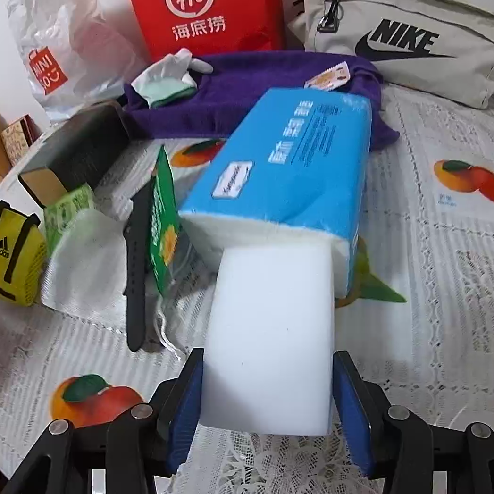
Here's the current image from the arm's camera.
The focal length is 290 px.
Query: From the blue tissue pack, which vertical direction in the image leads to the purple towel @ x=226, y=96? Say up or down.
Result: Up.
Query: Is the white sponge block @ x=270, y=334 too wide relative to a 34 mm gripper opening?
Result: Yes.
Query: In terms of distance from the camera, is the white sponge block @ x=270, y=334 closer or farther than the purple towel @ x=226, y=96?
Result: Closer.
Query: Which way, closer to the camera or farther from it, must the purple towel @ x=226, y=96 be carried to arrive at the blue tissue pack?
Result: Closer.
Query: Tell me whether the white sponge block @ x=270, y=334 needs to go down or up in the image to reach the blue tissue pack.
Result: Up.
